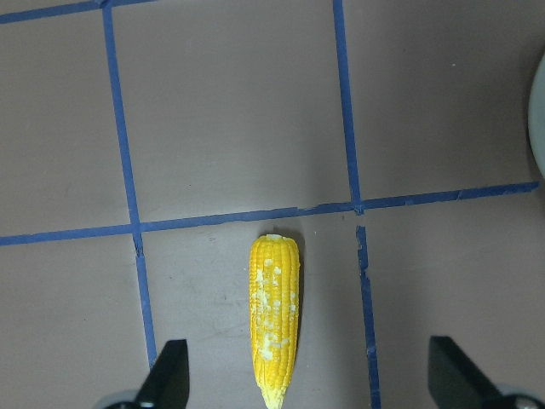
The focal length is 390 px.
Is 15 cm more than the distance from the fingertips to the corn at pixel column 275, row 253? no
